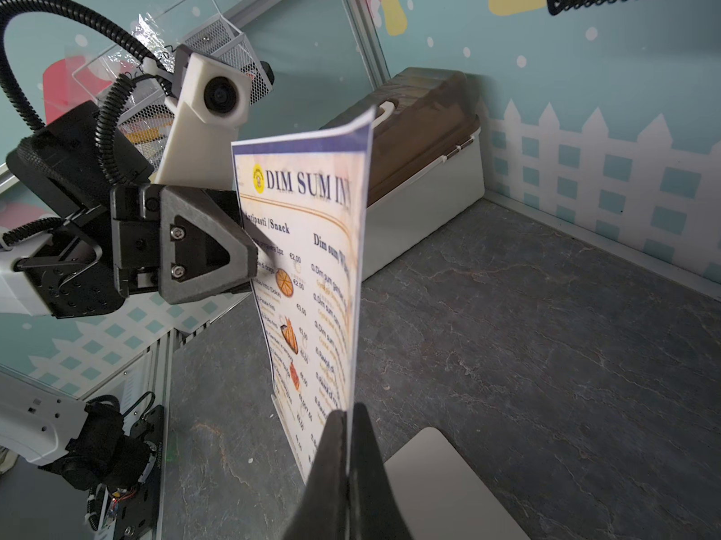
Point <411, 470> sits 35.1 cm from the camera.
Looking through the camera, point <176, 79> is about 18.1 cm away.
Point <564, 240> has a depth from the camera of 45.7 cm.
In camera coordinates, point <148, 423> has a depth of 54.8 cm.
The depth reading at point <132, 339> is 70.4 cm.
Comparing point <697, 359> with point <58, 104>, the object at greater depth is point <58, 104>.
